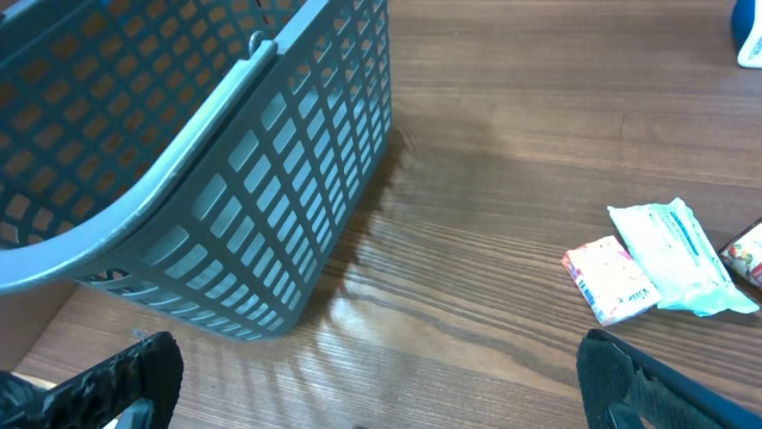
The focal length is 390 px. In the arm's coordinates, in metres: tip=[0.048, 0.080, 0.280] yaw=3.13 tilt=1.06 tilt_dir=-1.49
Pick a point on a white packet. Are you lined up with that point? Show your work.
White packet: at (670, 248)
Spot straight below the gripper: below the image
Offset right in the image ≈ 0.234 m
Offset up in the image ≈ 0.156 m
Image right, in the arm's axes = (cos(yaw), sin(yaw)) = (cos(3.13), sin(3.13)) = (-1.000, 0.012)
Image up, in the arm's axes = (-sin(yaw), cos(yaw)) = (-0.012, -1.000)
Move = offset right × image right + offset up × image up = 0.234 × (-1.000, 0.012) + 0.156 × (-0.012, -1.000) = (-0.236, -0.153) m
New position = tip + move = (0.048, 0.080) + (-0.236, -0.153) = (-0.188, -0.073) m
Length of the move = √((-0.236)² + (-0.153)²) = 0.281 m
Lined up (within 0.02 m)? 0.281 ≥ 0.02, so no
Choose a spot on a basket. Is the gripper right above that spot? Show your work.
Basket: at (160, 230)
Spot straight below the gripper: below the image
Offset right in the image ≈ -0.123 m
Offset up in the image ≈ 0.078 m
Image right, in the arm's axes = (cos(yaw), sin(yaw)) = (cos(3.13), sin(3.13)) = (-1.000, 0.012)
Image up, in the arm's axes = (-sin(yaw), cos(yaw)) = (-0.012, -1.000)
Move = offset right × image right + offset up × image up = -0.123 × (-1.000, 0.012) + 0.078 × (-0.012, -1.000) = (0.122, -0.079) m
New position = tip + move = (0.048, 0.080) + (0.122, -0.079) = (0.170, 0.001) m
Length of the move = √(0.122² + (-0.079)²) = 0.145 m
Lined up (within 0.02 m)? 0.145 ≥ 0.02, so no
